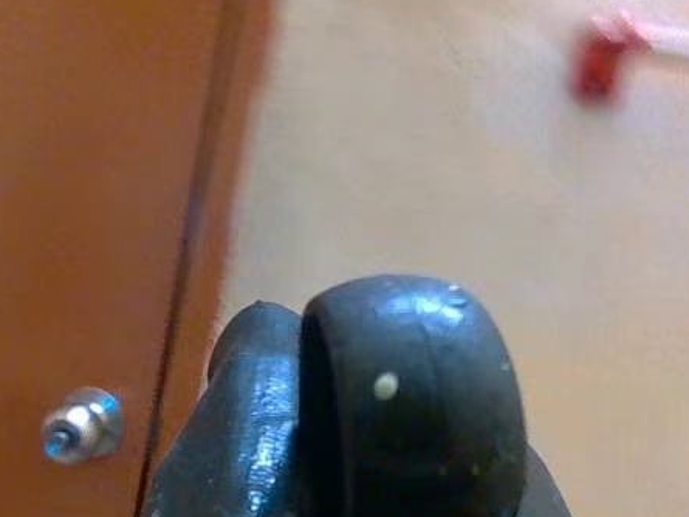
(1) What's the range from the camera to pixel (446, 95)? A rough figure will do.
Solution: 20 inches
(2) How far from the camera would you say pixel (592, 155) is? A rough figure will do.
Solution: 20 inches
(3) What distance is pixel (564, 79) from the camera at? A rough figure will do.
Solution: 20 inches
